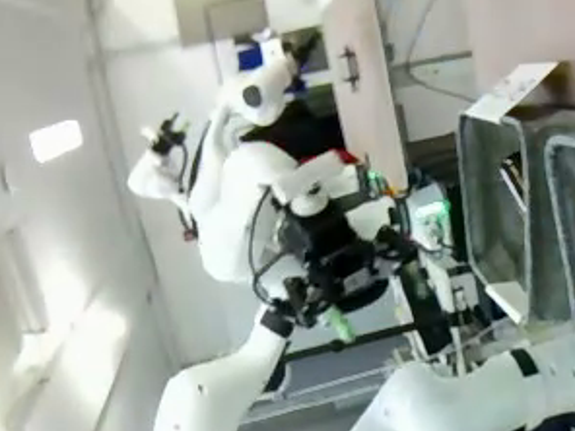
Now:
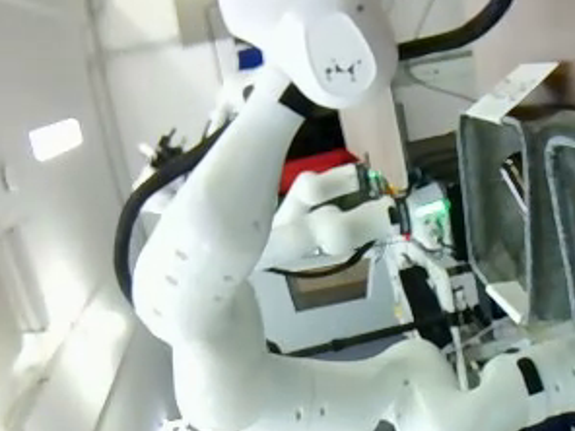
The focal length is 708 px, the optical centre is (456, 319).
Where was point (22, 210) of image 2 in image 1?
[22, 211]
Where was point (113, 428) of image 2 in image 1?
[113, 428]
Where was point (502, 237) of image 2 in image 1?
[501, 237]
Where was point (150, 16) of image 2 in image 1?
[150, 17]
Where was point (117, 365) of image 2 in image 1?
[117, 366]
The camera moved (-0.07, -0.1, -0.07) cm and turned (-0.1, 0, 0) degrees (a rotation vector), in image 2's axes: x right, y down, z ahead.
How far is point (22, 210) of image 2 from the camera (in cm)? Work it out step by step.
Match in image 1: (22, 211)
Lens distortion: too large to triangulate
Estimated depth ≈ 330.2 cm
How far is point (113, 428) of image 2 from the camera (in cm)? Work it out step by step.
Match in image 1: (113, 428)
Lens distortion: too large to triangulate
Estimated depth ≈ 392.9 cm
